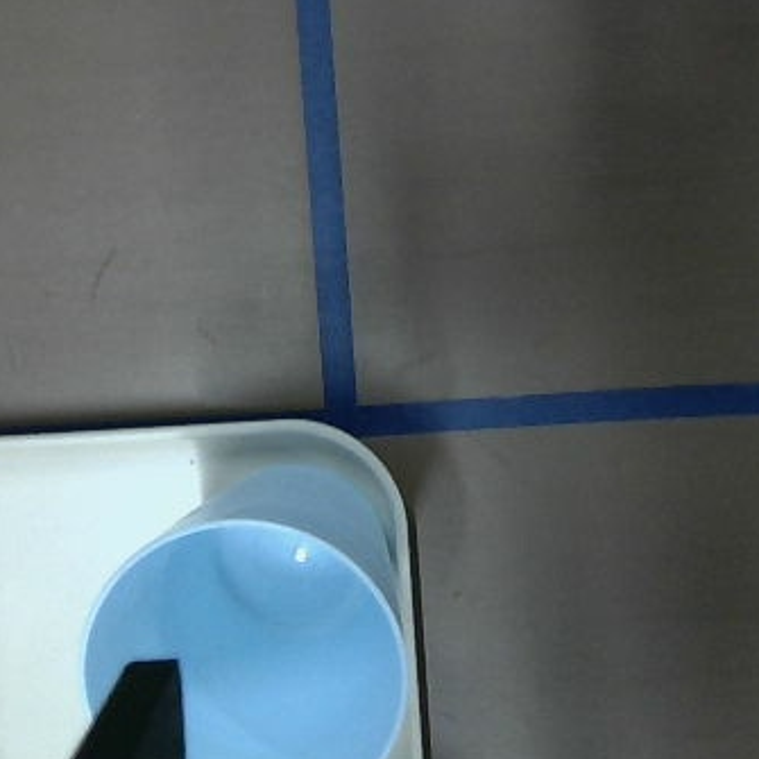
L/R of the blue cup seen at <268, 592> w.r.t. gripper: Left.
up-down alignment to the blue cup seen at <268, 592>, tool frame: 5cm down.
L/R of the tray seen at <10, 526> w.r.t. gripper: Left.
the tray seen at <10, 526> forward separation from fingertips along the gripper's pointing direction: 16cm.
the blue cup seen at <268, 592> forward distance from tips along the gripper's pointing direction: 16cm.
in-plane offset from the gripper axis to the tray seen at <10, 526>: 14cm left; 3cm down.
